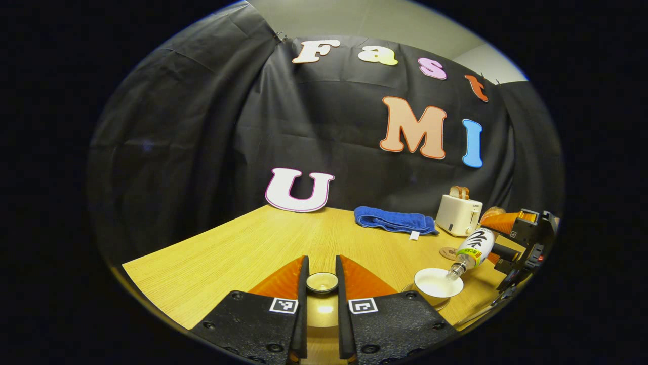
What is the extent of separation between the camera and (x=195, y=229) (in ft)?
1.648

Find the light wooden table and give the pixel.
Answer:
(243, 248)

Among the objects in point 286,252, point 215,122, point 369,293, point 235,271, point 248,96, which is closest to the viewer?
point 369,293

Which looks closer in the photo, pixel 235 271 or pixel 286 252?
pixel 235 271

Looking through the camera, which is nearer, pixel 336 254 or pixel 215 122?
pixel 336 254

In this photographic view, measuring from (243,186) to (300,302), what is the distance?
74.9 cm

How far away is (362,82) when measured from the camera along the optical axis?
65.2cm

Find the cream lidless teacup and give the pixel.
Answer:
(437, 284)

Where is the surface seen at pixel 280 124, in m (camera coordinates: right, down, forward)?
(-0.222, -0.355, 0.761)

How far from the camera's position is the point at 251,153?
2.305ft

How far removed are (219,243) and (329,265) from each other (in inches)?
8.71

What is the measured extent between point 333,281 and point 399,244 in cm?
36.7

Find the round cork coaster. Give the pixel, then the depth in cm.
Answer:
[449,252], 31.2 cm

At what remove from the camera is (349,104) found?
0.691 meters

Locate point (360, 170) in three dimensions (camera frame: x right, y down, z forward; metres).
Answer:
(0.172, -0.080, 0.737)

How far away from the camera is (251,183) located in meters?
0.723

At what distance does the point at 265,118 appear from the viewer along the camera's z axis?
2.357ft

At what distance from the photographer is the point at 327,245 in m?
0.358

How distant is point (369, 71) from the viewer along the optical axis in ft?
2.076

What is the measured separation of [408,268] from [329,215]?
0.398 m
